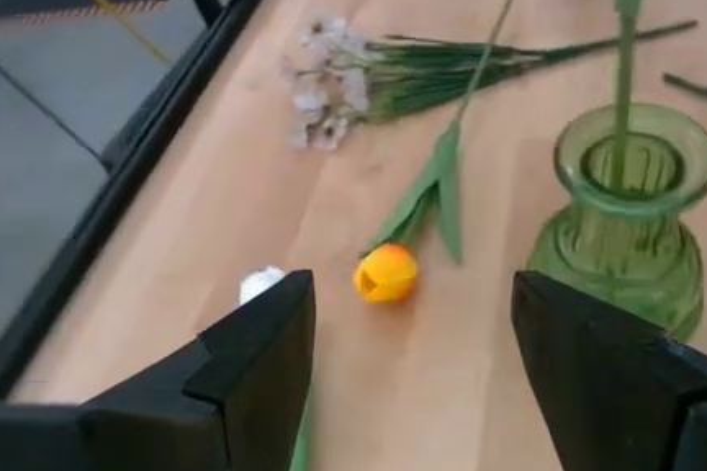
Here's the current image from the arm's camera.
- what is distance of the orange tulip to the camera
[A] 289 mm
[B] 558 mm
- A
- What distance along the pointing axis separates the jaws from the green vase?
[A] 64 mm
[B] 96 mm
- A
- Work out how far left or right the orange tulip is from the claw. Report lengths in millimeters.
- 1 mm left
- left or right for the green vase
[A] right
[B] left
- A
